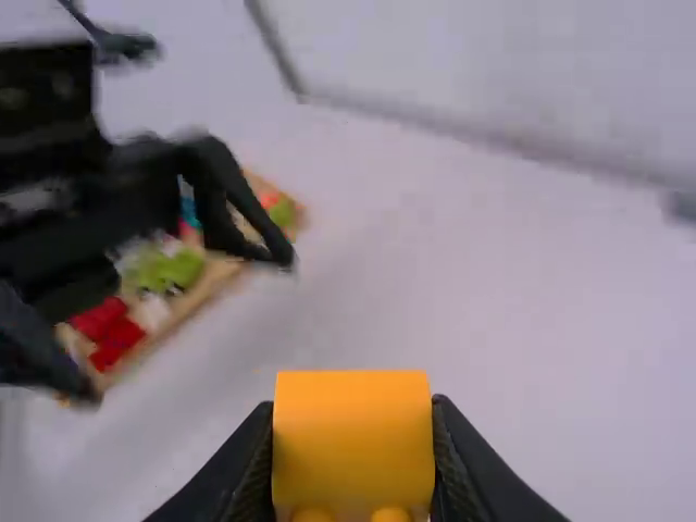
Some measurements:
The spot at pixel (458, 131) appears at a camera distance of 57.9 cm.
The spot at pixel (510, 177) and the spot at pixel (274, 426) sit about 43.7 cm from each other.
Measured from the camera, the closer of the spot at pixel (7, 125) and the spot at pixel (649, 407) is the spot at pixel (7, 125).
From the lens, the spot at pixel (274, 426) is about 8.4 cm away.
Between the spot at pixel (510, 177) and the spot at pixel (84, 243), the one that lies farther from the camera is the spot at pixel (510, 177).
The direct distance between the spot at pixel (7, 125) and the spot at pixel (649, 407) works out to 36.8 cm.
